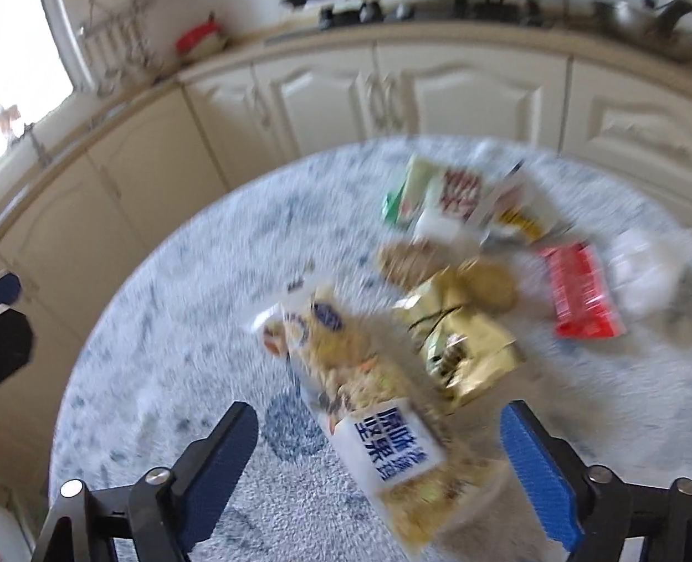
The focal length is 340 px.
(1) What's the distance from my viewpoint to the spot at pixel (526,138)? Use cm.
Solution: 57.6
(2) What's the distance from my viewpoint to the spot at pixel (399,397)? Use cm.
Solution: 12.5
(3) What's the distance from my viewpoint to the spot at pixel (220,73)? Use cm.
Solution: 86.2
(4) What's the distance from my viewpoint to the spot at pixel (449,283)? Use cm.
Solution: 16.3
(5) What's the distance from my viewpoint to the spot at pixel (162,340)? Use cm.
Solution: 21.7
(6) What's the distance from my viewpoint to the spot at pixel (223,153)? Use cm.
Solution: 116.4
